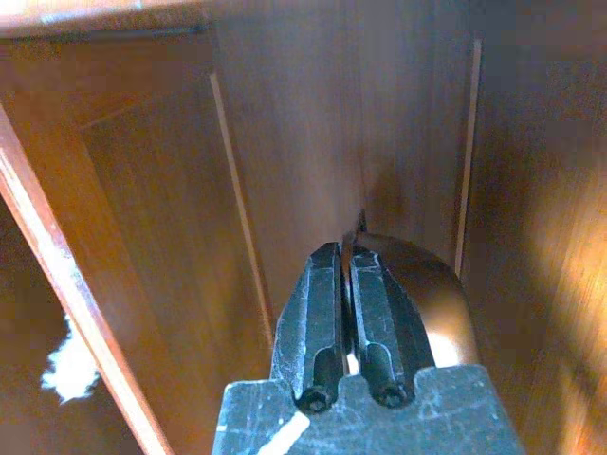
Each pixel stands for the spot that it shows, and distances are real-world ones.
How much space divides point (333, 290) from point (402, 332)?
2.0 centimetres

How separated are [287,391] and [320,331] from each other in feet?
0.051

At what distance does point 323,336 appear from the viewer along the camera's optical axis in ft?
0.245

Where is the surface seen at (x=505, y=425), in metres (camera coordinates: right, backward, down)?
(0.031, -0.055, 0.030)

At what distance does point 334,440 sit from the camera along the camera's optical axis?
0.199ft

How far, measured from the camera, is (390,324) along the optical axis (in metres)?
0.075

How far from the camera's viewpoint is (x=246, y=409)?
0.201 feet

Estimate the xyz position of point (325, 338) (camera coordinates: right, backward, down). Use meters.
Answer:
(0.005, -0.074, 0.022)

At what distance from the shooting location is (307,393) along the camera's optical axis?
0.215 ft

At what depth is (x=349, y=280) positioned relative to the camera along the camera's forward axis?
3.90 inches

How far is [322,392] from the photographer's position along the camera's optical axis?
0.215 ft

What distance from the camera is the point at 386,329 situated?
0.074m

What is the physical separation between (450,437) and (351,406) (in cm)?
1.6

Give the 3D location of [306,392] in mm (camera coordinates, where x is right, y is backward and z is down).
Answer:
(1, -66, 29)

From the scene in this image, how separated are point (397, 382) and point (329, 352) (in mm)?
14

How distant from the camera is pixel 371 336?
2.87 inches
